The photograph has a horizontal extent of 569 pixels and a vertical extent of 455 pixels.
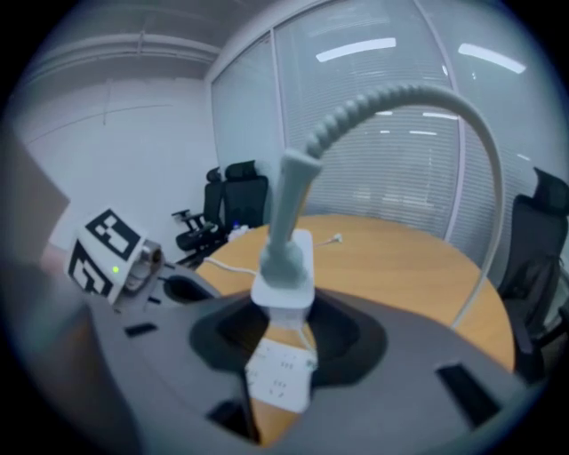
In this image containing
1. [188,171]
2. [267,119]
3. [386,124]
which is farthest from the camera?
[188,171]

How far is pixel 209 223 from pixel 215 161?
2.924ft

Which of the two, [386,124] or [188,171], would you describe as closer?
[386,124]

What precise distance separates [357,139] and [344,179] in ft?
0.792

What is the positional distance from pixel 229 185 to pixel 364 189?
44.62 inches

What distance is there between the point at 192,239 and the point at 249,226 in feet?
2.400

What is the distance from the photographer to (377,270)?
1.059 feet

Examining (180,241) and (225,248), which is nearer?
(225,248)

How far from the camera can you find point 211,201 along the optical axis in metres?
1.452

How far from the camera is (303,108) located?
0.694 metres

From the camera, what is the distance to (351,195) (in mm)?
740

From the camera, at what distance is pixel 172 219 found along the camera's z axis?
139.2 cm

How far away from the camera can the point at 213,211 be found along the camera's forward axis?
1411mm

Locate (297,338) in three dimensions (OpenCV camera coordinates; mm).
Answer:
(17, 196, 191)

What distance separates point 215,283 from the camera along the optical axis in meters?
0.324

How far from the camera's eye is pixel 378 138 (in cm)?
53.6

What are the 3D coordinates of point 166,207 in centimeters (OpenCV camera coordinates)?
(-149.2, -21.5, 131.3)
